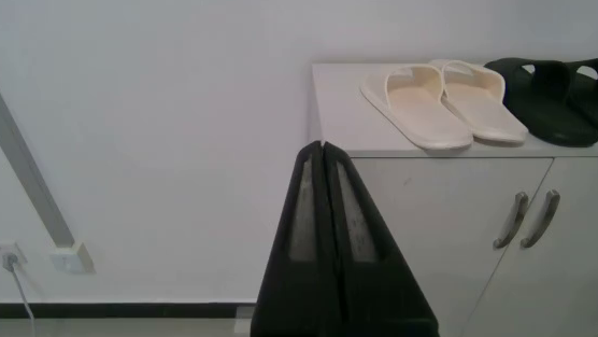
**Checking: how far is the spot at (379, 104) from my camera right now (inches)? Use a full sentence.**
The estimated depth of the spot at (379, 104) from the camera is 13.7 inches.

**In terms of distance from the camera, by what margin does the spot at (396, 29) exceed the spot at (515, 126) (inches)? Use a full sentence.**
Along the depth axis, the spot at (396, 29) lies beyond the spot at (515, 126) by 6.1 inches.

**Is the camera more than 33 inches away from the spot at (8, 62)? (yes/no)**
no

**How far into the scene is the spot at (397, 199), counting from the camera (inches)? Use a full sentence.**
The estimated depth of the spot at (397, 199) from the camera is 12.7 inches.

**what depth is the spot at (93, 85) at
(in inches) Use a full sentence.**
Seen from the camera, the spot at (93, 85) lies at a depth of 18.6 inches.

